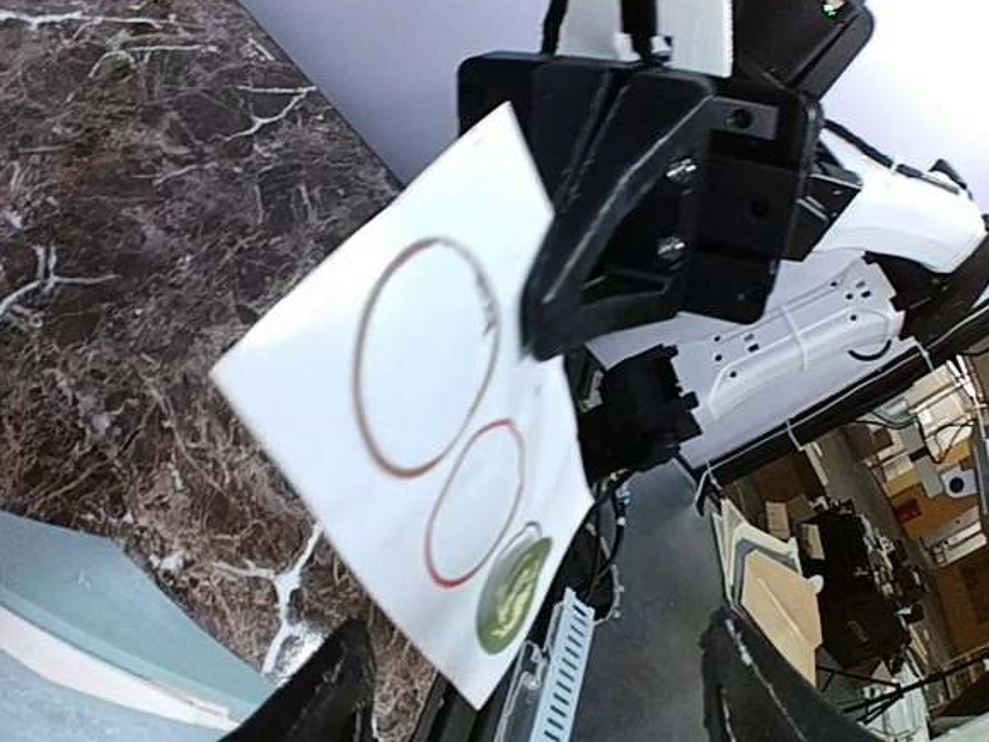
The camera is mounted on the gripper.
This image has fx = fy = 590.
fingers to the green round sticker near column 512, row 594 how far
2.7 cm
